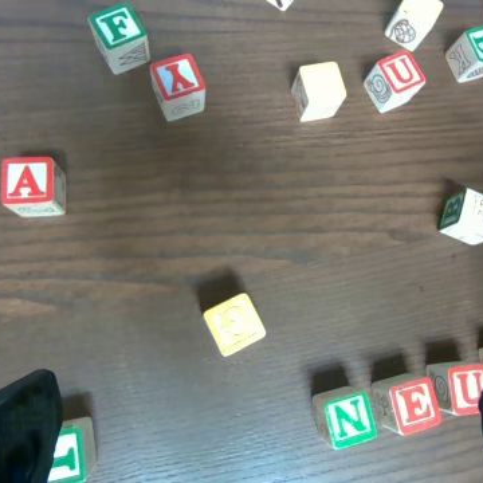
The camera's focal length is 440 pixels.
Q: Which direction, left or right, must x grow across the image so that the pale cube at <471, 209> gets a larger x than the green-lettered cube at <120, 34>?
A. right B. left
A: A.
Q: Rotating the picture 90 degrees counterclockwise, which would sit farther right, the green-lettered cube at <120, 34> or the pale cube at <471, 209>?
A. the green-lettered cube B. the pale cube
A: B.
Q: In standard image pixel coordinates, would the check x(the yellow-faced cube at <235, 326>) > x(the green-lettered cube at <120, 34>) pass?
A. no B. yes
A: B.
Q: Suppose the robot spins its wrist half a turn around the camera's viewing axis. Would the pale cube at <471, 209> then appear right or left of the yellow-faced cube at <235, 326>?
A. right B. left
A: B.
